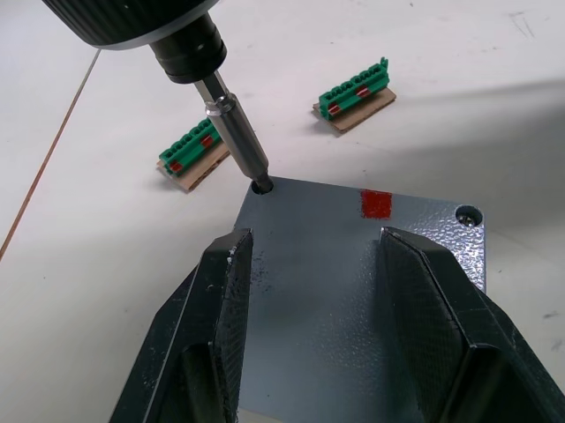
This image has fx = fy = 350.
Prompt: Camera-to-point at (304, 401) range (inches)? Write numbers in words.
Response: Three inches.

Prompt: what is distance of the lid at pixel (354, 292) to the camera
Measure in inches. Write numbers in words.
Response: Four inches.

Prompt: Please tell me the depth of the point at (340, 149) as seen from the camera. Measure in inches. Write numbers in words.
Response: Eight inches.

